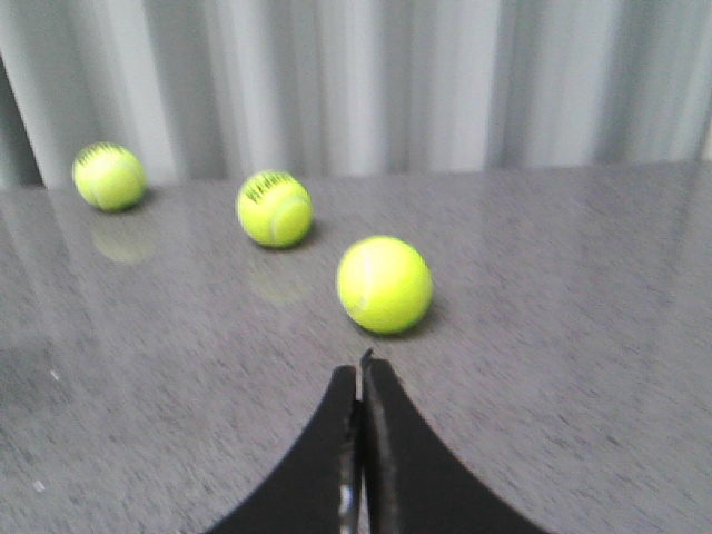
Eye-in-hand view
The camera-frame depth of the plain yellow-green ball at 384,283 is 36.8 cm.
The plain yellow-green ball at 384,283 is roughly 6.8 cm across.
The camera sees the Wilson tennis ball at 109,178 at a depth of 56.3 cm.
